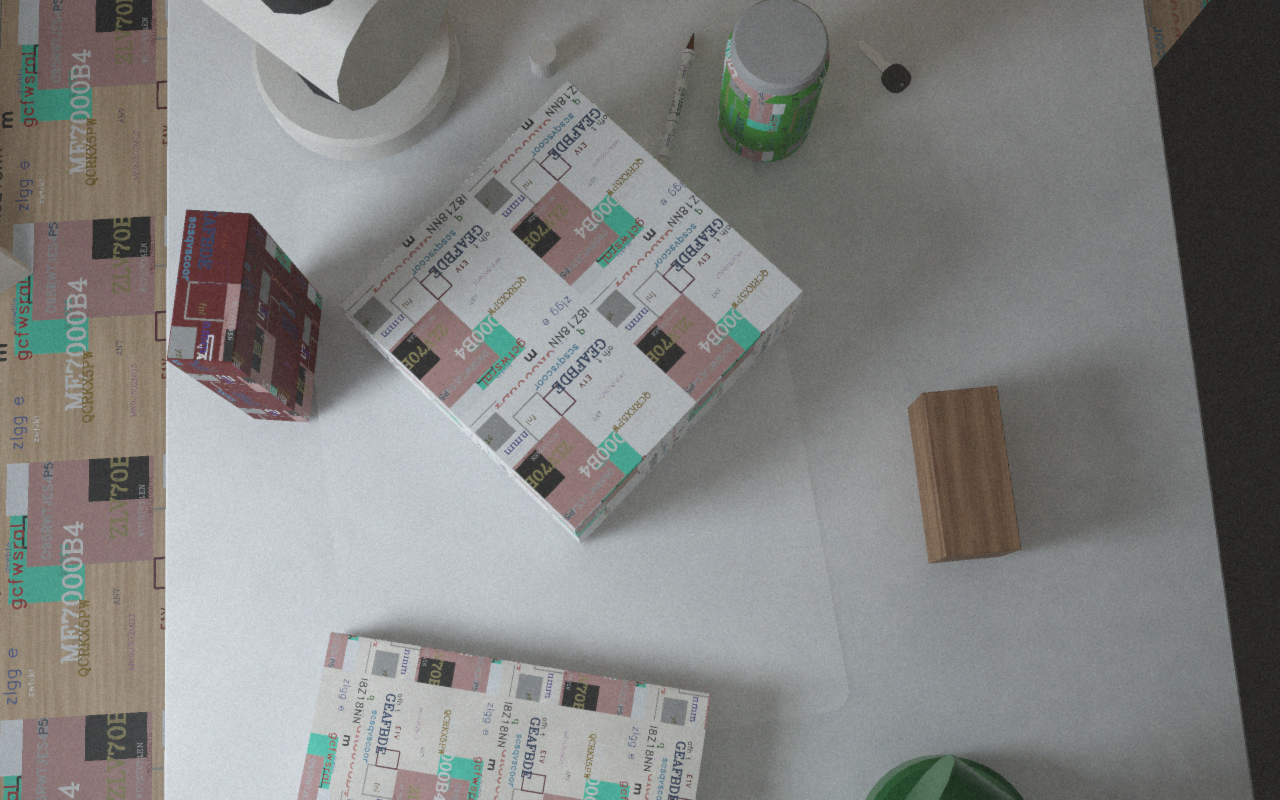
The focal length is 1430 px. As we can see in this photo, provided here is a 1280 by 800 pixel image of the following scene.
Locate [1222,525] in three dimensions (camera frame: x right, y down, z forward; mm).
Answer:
(515, 111, 1260)

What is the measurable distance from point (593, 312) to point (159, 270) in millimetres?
1041

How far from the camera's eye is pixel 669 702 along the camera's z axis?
2.909 feet

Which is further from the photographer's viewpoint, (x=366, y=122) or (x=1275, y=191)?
(x=1275, y=191)

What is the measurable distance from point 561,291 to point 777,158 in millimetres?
198

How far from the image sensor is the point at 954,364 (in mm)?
964

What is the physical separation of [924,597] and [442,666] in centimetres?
31.5

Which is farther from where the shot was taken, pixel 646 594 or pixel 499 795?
pixel 646 594

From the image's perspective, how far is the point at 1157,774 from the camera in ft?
2.993

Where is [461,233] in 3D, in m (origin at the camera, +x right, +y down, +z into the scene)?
(-0.112, -0.104, 0.895)

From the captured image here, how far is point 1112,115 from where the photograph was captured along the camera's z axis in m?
0.998

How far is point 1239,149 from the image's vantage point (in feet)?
3.876

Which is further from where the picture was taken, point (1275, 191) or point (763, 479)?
point (1275, 191)

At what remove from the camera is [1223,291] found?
1.229m

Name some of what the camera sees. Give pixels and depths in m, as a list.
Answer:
- cap [543, 59]: 0.983 m
- jar [772, 79]: 0.867 m

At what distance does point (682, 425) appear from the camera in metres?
0.900

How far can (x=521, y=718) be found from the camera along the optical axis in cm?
88.5

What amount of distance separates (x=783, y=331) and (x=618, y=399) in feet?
0.498
